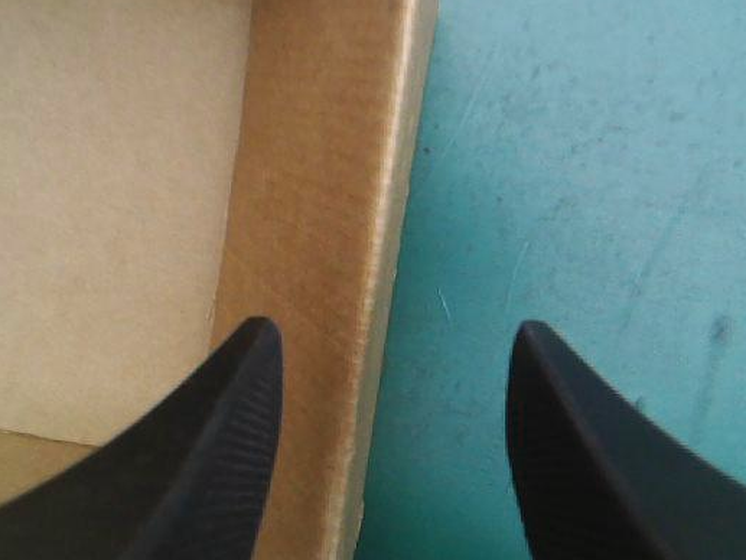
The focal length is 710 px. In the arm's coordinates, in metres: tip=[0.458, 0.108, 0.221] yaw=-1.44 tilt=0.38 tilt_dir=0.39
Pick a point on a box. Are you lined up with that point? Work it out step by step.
Box: at (178, 57)
Where the gripper would land: (426, 273)
Error right in the image: about -0.091 m
Error up in the image: about 0.076 m
Image right, in the arm's axes = (cos(yaw), sin(yaw)) = (cos(-1.44), sin(-1.44)) = (0.130, -0.991)
Image up, in the arm's axes = (-sin(yaw), cos(yaw)) = (0.991, 0.130)
Move = error right * image right + error up * image up = -0.091 * (0.130, -0.991) + 0.076 * (0.991, 0.130) = (0.063, 0.100) m
Goal = tip + move = (0.458, 0.108) + (0.063, 0.100) = (0.521, 0.208) m
Length of the move = sqrt(0.063^2 + 0.100^2) = 0.118 m
Lined up (within 0.02 m)? 0.118 >= 0.02, so no
